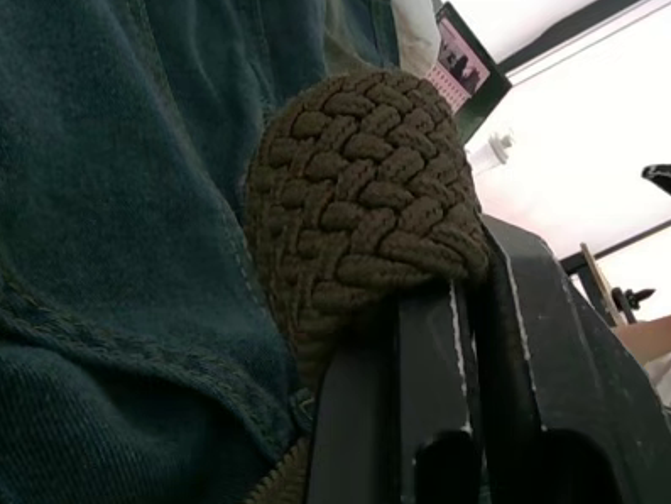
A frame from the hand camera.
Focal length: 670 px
### Check whether the braided belt at pixel (364,198) lies at a greater depth than the point at (76,454).
no

### Determine whether the denim shorts at pixel (36,146) or the point at (430,301) is closer to the camera.
point at (430,301)

### Say the depth of the point at (173,222). Answer in inches. Digits only.
7.1

### The point at (654,406) vs the point at (147,68): is the first one farther from the camera?
no

### does the point at (425,295) sit further than 2 in away from the lens
yes

### What distance separates the point at (392,217) from the camera, in inches? Digits only.
2.9

### how far between the braided belt at pixel (364,198) and the denim shorts at pixel (36,146)
Answer in inches. Digits only.
4.0

